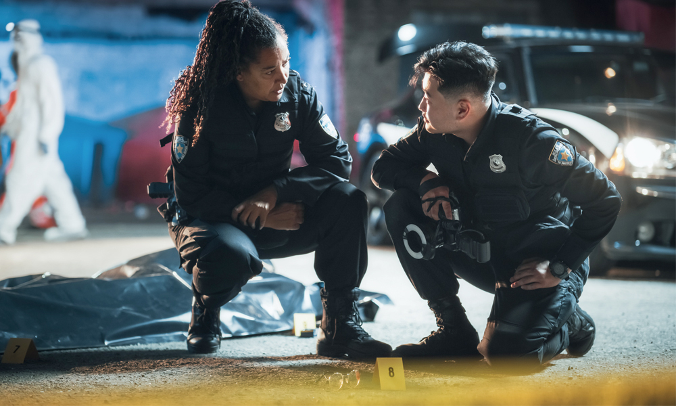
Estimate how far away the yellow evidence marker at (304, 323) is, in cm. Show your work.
Edges: (304, 313), (304, 337)
Real size parallel to the image plane ≈ 7.7 cm
Size in the image = 337 − 313 = 24 px
Focal length ≈ 2220 px
Depth = focal length × real size ÷ size in the image = 2220 × 7.7 ÷ 24 = 712.2 cm
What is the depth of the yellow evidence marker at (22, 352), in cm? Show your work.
Edges: (2, 357), (39, 357)
Real size parallel to the image plane ≈ 11.2 cm
Size in the image = 39 − 2 = 37 px
Depth = focal length × real size ÷ size in the image = 2220 × 11.2 ÷ 37 = 672.0 cm
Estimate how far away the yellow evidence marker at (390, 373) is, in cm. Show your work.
Edges: (373, 374), (404, 374)
Real size parallel to the image plane ≈ 9.1 cm
Size in the image = 404 − 373 = 31 px
Depth = focal length × real size ÷ size in the image = 2220 × 9.1 ÷ 31 = 651.7 cm
